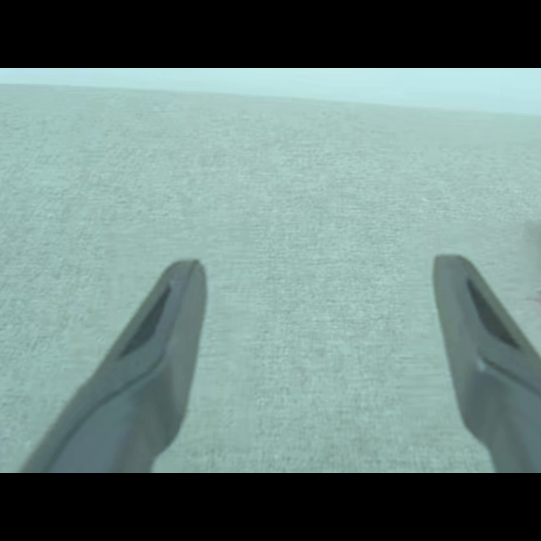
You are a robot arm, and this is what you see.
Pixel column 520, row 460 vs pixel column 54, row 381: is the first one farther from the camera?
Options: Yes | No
No
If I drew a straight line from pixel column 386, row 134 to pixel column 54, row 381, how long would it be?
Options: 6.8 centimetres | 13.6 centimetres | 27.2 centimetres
27.2 centimetres
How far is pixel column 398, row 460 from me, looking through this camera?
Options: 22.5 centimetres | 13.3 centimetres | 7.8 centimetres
22.5 centimetres
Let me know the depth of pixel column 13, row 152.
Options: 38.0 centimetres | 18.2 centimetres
38.0 centimetres
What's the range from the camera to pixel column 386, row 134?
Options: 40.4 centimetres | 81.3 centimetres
40.4 centimetres
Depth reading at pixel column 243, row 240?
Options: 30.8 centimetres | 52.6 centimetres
30.8 centimetres
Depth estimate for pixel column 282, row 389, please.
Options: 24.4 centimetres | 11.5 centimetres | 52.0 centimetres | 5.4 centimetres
24.4 centimetres
